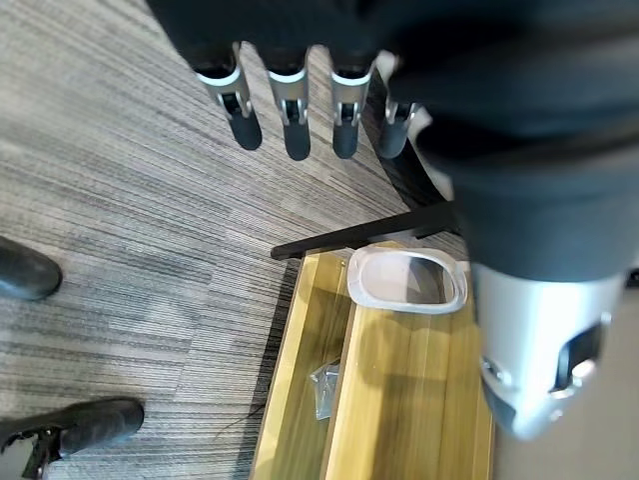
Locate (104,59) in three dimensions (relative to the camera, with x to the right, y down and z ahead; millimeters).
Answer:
(-360, -325, 507)

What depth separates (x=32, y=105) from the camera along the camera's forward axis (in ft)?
1.475

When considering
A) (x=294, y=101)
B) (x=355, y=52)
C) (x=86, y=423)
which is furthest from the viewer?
(x=86, y=423)

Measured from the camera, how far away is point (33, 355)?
42.5cm

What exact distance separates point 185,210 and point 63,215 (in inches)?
6.53

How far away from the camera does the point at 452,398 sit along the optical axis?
0.458m

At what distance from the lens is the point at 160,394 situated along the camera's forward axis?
50.1 centimetres

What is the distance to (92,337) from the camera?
0.462 metres

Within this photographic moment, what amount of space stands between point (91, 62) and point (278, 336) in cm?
55.9

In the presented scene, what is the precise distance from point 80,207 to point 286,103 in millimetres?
488

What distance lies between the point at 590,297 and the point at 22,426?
57.7cm

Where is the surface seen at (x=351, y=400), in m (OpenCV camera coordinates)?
(0.032, 0.169, 0.368)

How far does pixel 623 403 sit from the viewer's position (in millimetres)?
284

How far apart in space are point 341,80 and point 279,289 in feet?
1.724

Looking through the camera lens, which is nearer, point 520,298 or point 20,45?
point 520,298

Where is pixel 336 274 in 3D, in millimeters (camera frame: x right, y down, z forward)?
(23, 31, 589)

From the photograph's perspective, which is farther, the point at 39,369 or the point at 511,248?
the point at 39,369

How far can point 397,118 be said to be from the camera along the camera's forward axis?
143 millimetres

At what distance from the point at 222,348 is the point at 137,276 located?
0.185m

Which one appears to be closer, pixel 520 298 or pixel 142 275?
pixel 520 298

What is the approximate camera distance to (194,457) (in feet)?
1.693

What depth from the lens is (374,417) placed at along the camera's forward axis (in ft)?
1.254

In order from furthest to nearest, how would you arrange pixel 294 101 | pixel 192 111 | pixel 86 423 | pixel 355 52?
1. pixel 192 111
2. pixel 86 423
3. pixel 294 101
4. pixel 355 52
